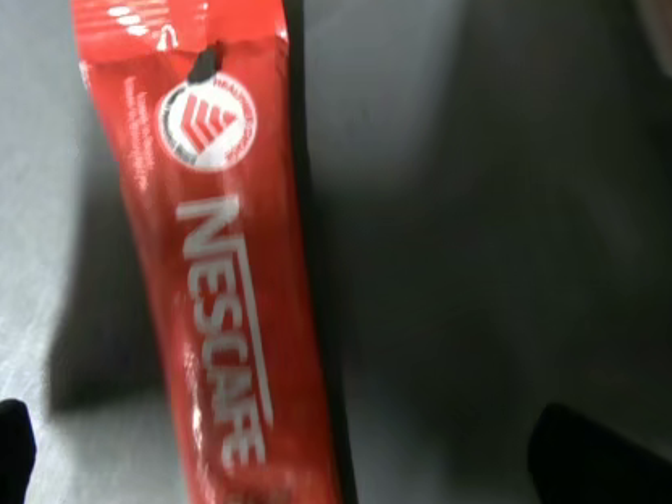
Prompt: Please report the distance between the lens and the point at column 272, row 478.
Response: About 3.5 inches from the camera.

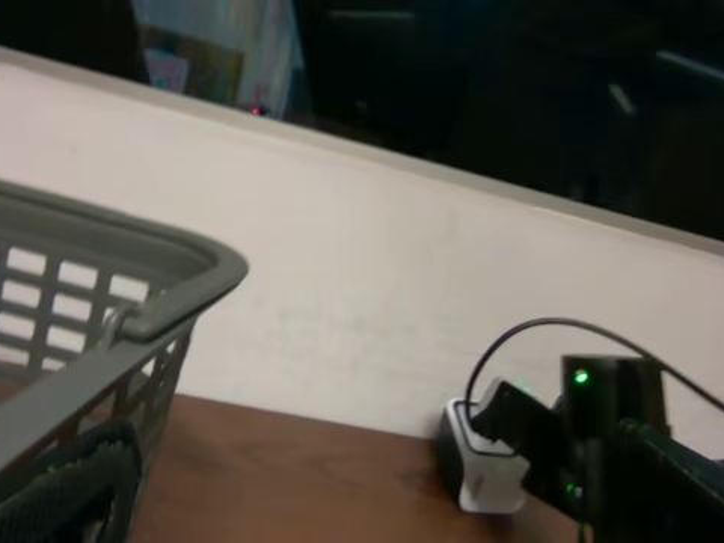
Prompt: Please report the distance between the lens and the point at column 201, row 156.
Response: About 23.3 inches from the camera.

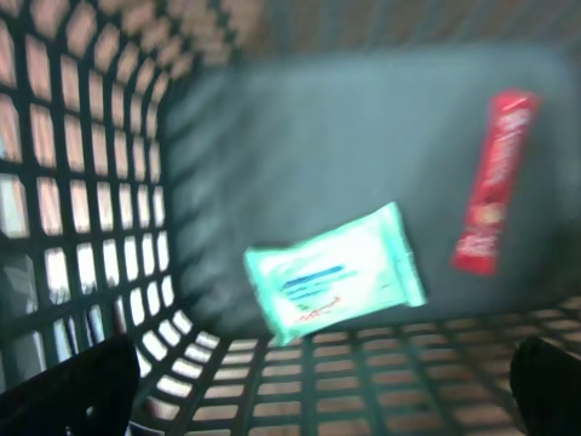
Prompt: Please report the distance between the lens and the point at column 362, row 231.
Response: About 12.5 inches from the camera.

